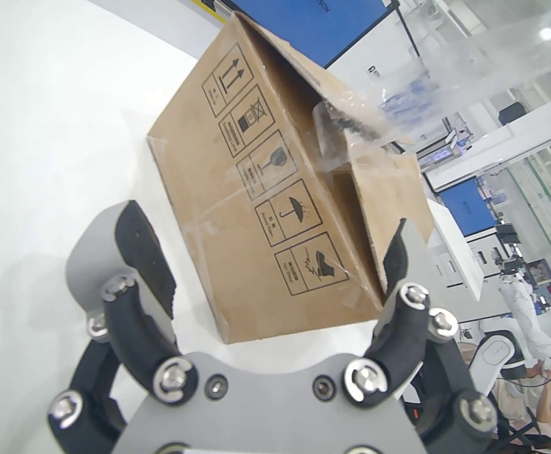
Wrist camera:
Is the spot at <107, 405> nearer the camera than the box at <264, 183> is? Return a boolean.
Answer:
True
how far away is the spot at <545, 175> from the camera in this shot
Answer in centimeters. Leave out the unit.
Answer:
458.8
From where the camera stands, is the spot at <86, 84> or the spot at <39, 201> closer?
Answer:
spot at <39, 201>
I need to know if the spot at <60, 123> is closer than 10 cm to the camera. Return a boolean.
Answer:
False
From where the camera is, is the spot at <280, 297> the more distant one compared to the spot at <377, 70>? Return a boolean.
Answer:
False
